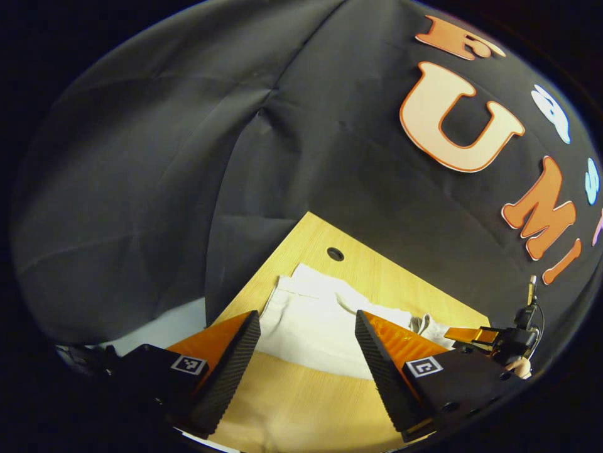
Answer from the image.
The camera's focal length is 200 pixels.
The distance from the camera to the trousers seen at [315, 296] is 15.5 inches.
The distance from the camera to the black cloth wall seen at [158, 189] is 13.8 inches.
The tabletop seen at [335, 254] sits 21.9 inches from the camera.
